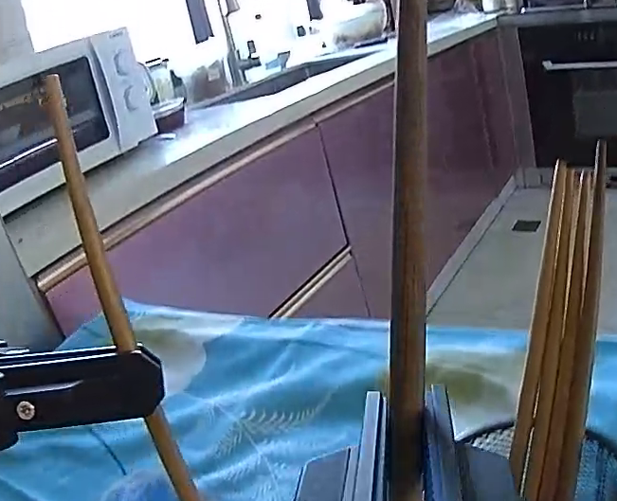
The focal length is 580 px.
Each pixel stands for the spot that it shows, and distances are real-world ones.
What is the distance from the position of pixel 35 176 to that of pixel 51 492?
0.679 m

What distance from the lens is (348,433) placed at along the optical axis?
380mm

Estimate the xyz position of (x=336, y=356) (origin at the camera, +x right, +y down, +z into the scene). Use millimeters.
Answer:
(21, 81, 440)

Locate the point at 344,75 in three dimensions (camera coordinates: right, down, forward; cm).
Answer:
(8.0, -42.8, 137.9)

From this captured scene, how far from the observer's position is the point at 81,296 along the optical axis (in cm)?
79.5

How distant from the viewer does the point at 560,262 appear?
21.4cm

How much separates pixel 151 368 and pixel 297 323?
340 millimetres

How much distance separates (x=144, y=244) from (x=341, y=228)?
0.564m

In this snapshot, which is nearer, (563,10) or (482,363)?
(482,363)

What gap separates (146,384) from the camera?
0.154 meters

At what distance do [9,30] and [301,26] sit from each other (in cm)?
132.9

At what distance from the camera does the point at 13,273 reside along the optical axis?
0.619 m

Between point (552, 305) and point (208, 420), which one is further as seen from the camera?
point (208, 420)

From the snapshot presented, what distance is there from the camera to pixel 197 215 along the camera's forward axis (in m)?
0.982

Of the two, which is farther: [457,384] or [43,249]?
[43,249]

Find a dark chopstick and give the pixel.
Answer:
[410,227]

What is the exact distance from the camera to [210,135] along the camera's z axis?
3.435 ft

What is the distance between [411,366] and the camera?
105 mm
